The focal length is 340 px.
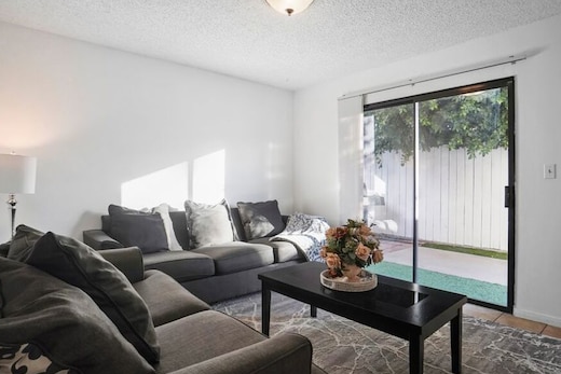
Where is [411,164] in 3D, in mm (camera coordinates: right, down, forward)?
(1460, -255, 3799)

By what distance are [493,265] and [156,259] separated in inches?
123

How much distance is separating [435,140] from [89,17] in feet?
11.3

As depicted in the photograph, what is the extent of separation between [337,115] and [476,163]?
5.88ft

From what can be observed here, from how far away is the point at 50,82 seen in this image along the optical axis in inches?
124

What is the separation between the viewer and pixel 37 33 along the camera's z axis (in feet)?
10.1

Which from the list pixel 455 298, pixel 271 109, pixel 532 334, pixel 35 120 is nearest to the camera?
pixel 455 298

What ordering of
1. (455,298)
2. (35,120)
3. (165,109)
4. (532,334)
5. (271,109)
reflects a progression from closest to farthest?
(455,298) < (532,334) < (35,120) < (165,109) < (271,109)

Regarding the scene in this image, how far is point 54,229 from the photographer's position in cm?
318

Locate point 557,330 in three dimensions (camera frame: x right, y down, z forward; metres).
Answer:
(2.15, 1.11, 2.68)

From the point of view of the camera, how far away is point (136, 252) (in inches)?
89.2

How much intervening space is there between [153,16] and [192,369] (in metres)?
2.77

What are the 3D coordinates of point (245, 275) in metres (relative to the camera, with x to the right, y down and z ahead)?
(-0.33, 0.84, 3.30)

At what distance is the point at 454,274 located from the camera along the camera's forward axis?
3.65 meters

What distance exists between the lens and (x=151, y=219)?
3.30 meters

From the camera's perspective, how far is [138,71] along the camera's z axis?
365cm

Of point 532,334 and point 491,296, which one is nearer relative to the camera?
point 532,334

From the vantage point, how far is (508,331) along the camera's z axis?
8.68 ft

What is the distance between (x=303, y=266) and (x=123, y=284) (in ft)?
5.37

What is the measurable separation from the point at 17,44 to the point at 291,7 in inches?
95.9

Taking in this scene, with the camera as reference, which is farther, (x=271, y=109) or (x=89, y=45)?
(x=271, y=109)

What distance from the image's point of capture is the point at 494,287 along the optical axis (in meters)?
3.35

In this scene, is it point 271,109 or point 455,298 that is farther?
point 271,109
